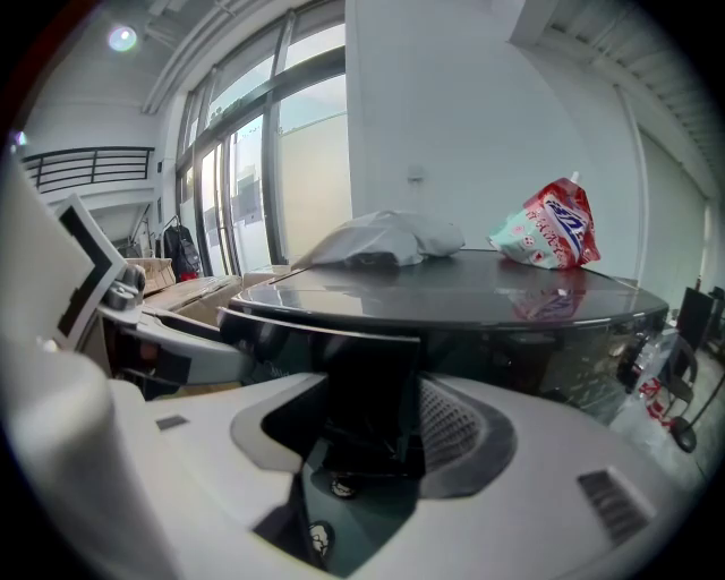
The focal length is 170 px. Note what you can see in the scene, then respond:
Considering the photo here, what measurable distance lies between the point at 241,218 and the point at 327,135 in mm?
1250

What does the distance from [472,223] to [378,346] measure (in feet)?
3.18

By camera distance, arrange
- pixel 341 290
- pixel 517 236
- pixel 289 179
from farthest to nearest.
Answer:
pixel 289 179, pixel 517 236, pixel 341 290

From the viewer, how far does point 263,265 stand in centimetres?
164.8

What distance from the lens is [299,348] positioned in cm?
10.4

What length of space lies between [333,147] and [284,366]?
61.80 inches

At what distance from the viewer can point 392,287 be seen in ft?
0.45

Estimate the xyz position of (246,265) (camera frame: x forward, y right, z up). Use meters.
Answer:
(1.729, -1.435, 0.257)

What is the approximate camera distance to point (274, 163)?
1273mm

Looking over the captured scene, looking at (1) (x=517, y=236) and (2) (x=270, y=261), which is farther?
(2) (x=270, y=261)

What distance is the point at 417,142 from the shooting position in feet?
2.43

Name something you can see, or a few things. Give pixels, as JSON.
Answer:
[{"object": "red-and-white pouch", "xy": [549, 232]}]

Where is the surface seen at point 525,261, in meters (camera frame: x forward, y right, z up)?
(0.241, 0.279, 0.048)

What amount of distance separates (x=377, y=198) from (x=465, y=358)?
973 millimetres

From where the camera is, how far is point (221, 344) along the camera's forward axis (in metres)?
0.10

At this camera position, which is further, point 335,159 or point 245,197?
point 245,197

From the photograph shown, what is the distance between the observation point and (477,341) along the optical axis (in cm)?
9.1

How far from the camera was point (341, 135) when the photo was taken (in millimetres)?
1079
